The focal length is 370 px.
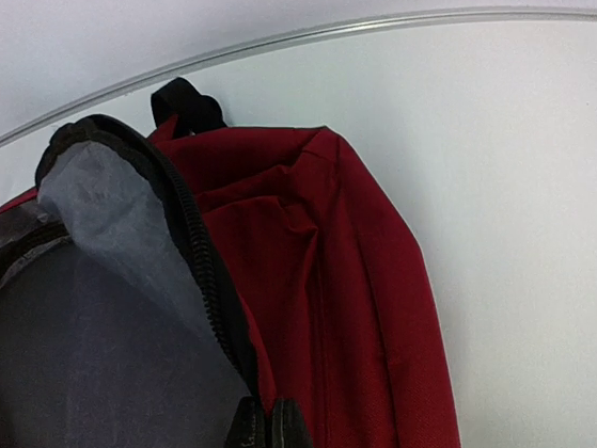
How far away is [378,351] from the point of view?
0.635ft

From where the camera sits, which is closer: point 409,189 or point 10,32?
point 409,189

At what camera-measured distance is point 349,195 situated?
0.789ft

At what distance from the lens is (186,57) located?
0.413m

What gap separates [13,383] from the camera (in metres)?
0.195

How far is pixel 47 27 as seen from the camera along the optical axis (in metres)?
0.334

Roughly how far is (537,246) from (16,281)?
0.393 meters

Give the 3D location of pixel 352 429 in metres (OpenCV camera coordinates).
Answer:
(0.030, 0.110, 0.175)

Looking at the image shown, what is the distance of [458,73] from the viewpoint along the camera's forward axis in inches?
11.37

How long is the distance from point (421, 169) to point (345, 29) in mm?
202

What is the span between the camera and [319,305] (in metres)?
0.219

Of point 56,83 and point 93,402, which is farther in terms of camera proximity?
point 56,83

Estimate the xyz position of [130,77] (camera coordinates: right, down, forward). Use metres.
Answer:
(-0.225, -0.200, 0.435)

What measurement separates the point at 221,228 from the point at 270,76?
182 mm

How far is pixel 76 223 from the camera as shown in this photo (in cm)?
20.0

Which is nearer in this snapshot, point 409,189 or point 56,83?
point 409,189

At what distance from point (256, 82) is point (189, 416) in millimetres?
297

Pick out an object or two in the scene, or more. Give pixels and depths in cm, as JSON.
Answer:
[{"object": "bag", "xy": [362, 288], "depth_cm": 21.2}]
